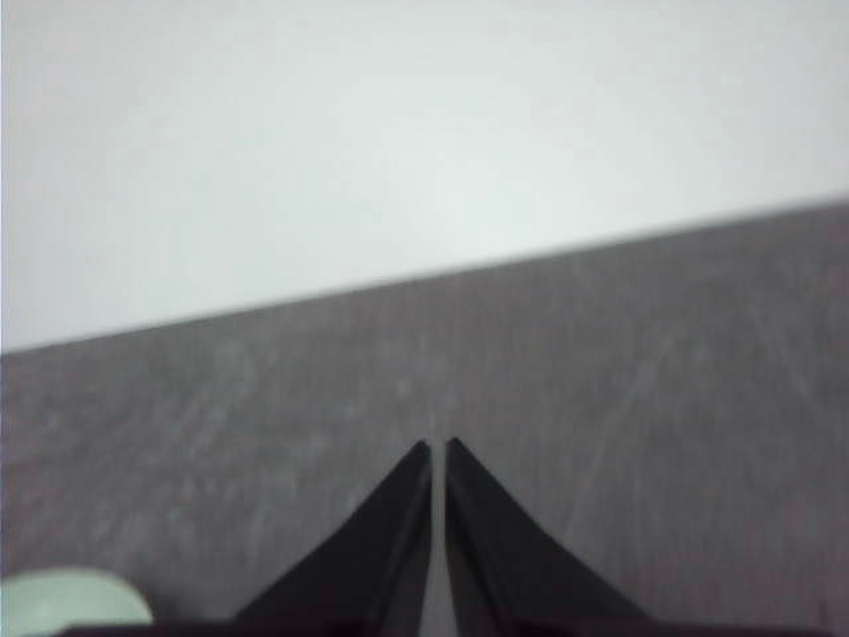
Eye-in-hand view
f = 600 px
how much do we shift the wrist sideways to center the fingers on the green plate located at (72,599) Left 19.0 centimeters
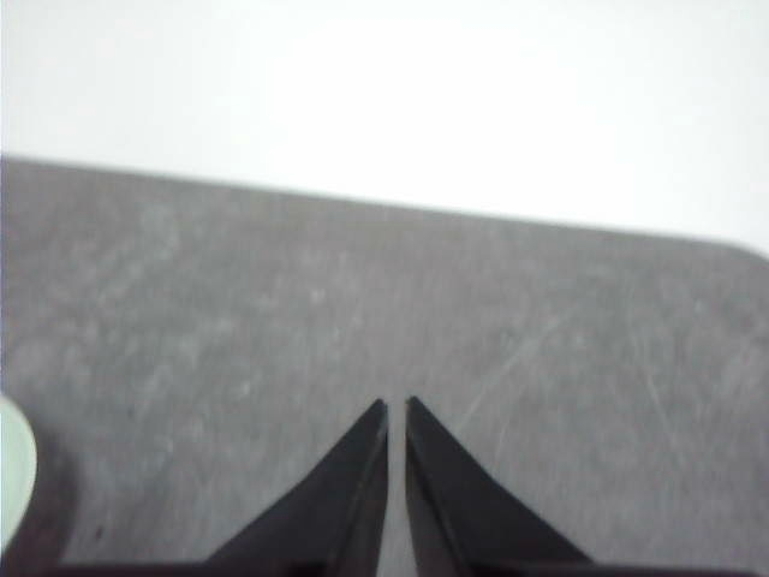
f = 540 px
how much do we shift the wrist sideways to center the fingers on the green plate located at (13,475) Left 18.1 centimeters
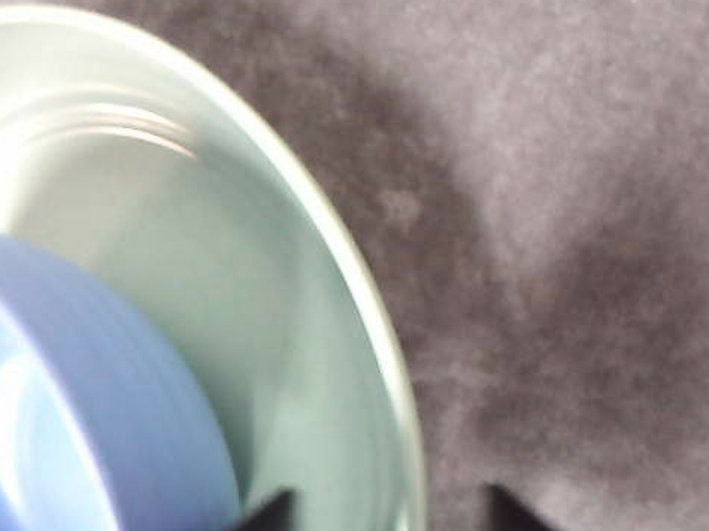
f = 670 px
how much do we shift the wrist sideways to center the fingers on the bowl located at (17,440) Left 8.4 centimeters
